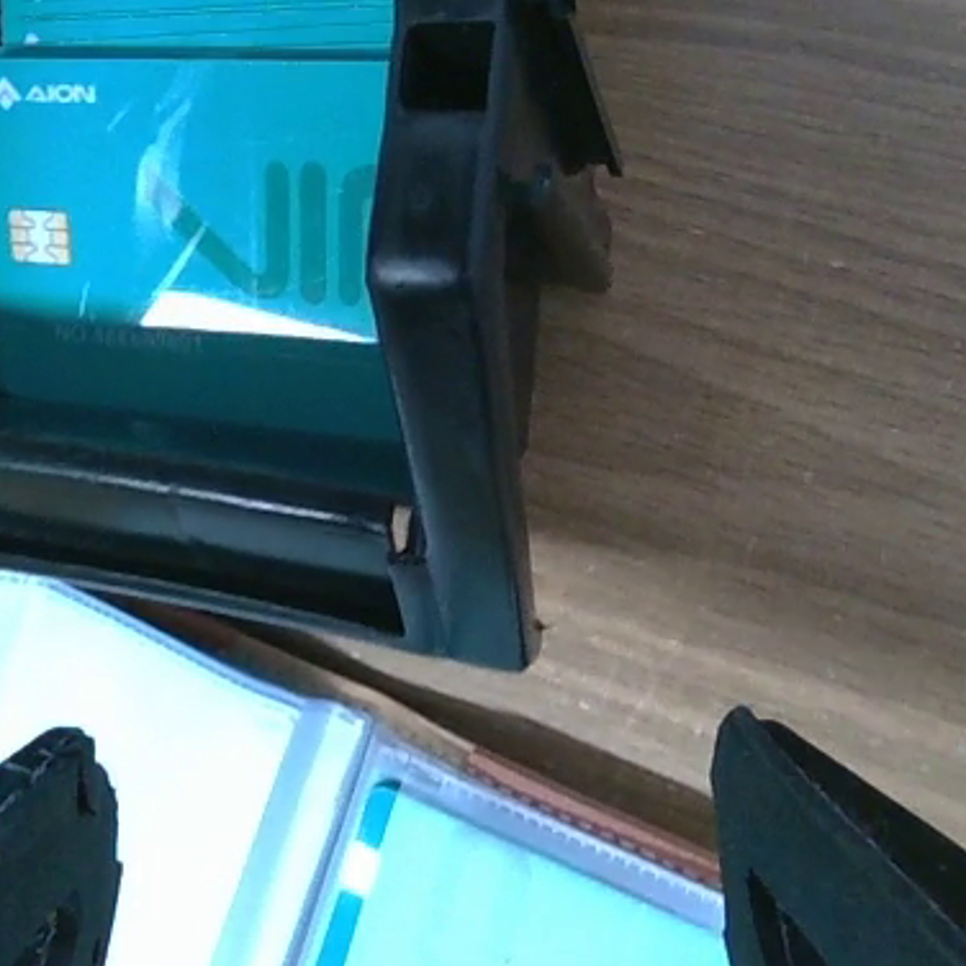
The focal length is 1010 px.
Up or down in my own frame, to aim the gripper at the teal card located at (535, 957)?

down

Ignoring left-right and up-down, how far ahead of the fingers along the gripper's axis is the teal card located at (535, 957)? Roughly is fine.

2 cm

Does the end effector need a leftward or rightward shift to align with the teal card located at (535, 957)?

right

